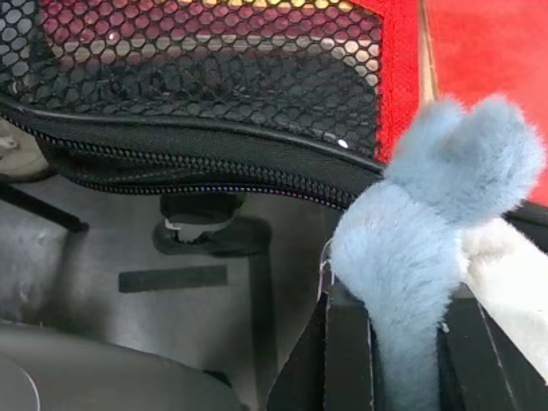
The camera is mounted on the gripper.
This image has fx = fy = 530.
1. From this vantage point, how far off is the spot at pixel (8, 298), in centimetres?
about 87.9 centimetres
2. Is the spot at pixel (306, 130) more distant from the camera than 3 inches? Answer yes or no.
yes
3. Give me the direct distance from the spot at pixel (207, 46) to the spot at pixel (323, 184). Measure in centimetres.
about 5.0 centimetres
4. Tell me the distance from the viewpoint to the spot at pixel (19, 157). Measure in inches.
about 34.7 inches
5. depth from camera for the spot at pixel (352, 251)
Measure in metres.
about 0.081 metres
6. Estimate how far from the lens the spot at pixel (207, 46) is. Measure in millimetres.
about 153 millimetres
